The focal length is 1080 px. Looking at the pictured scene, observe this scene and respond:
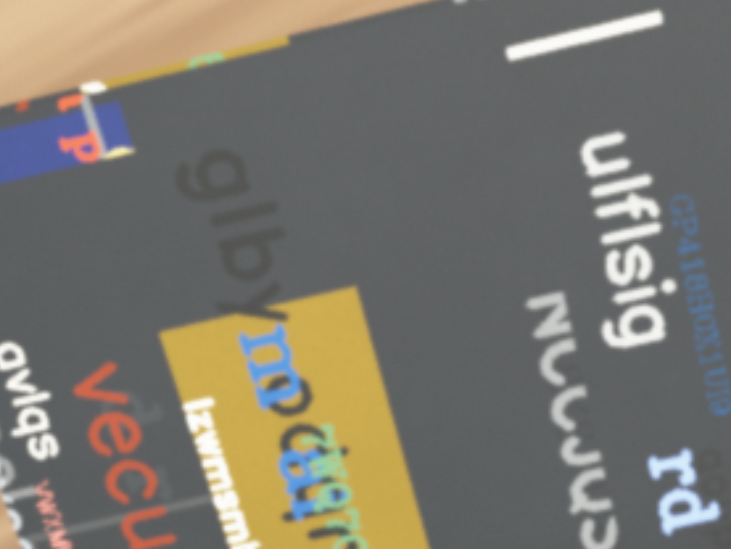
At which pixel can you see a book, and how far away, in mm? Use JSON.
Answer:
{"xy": [695, 352], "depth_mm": 135}

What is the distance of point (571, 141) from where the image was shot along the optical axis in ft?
0.428

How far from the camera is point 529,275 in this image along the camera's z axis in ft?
0.443

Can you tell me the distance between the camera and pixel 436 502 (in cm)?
14.4

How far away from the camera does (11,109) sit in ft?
0.452

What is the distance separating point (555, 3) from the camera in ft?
0.416
